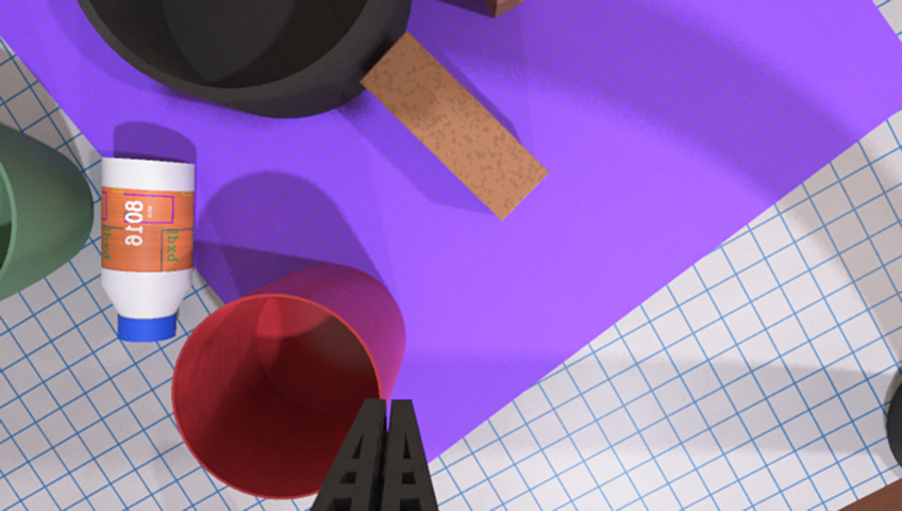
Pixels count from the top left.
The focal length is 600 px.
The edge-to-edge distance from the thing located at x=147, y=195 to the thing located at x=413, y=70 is 10.7 centimetres.
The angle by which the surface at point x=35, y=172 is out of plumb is 7°.
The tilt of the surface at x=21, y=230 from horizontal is 88°.
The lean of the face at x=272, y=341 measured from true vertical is 90°.
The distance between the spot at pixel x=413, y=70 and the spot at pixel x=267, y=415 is 20.0 centimetres.
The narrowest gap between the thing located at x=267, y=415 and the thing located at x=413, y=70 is 7.6 centimetres.
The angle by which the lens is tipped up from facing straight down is 7°.
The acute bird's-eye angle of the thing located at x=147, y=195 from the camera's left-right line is 86°.
